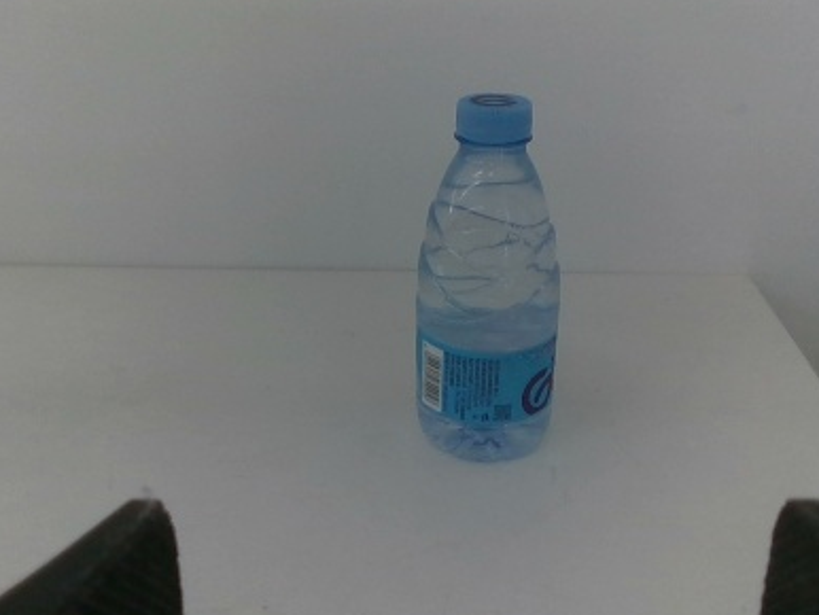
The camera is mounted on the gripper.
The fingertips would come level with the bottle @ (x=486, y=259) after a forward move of 29.0cm.
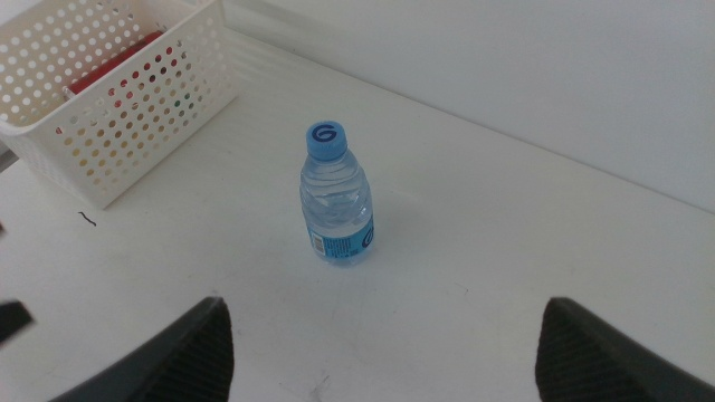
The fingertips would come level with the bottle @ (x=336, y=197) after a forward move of 29.8cm.
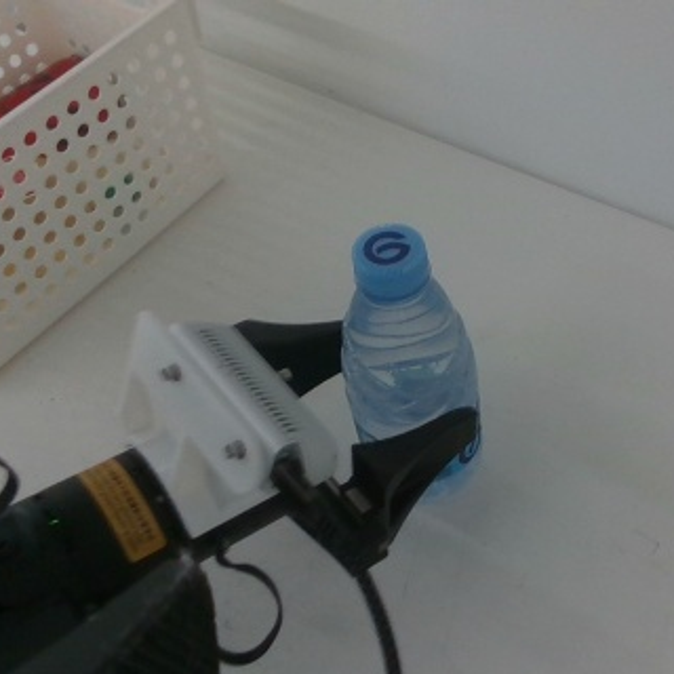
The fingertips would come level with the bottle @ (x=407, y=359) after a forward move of 29.4cm.
